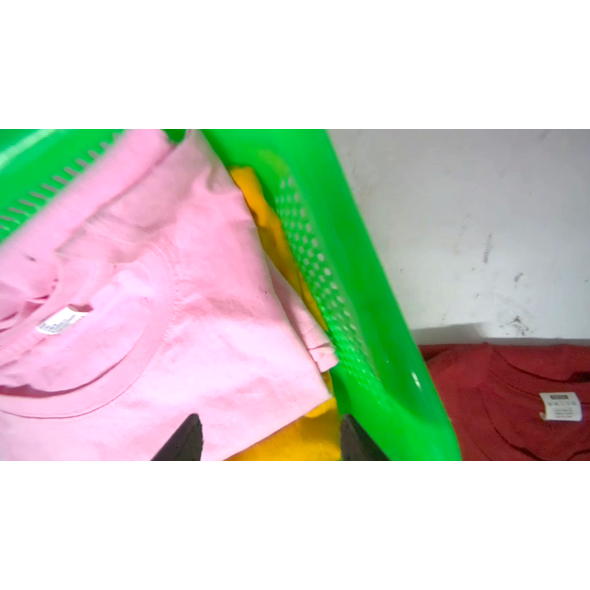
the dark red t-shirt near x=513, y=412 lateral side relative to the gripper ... right
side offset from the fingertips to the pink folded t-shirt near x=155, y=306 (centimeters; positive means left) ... 8.0
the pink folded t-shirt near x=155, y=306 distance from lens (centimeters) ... 15.7
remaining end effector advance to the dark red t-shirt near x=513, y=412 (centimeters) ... 6.7
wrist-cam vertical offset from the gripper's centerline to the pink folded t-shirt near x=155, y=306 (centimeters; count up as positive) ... 1.2
